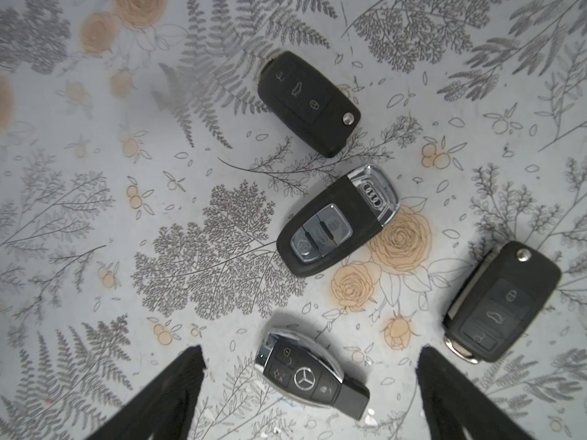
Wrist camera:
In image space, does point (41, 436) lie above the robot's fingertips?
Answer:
no
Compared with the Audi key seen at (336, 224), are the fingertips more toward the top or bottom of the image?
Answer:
bottom
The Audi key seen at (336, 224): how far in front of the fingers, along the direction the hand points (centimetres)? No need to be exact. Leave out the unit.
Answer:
7
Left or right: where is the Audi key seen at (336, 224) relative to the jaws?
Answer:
right
